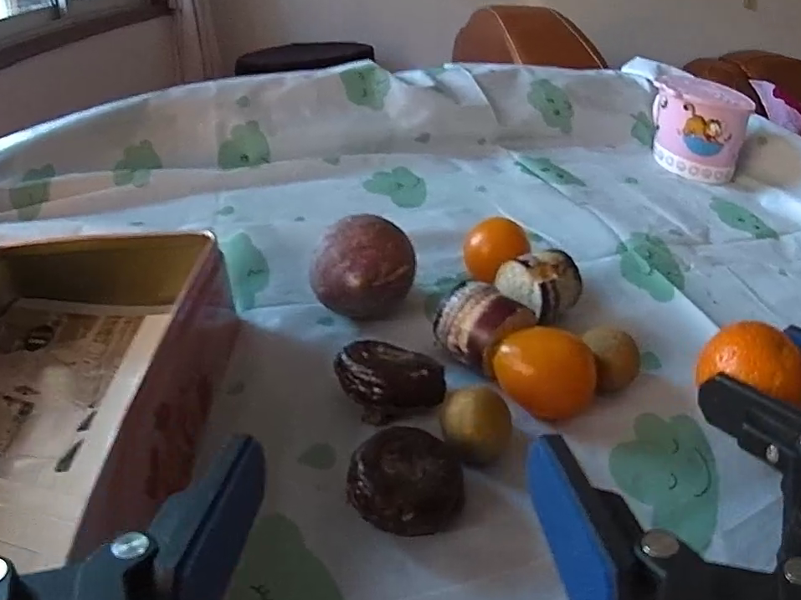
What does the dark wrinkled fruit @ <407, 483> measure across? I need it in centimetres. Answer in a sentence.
Width-wise, the dark wrinkled fruit @ <407, 483> comes in at 3.6 cm.
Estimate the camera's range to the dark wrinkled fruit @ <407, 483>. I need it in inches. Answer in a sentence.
From the viewpoint of this photo, the dark wrinkled fruit @ <407, 483> is 5.6 in away.
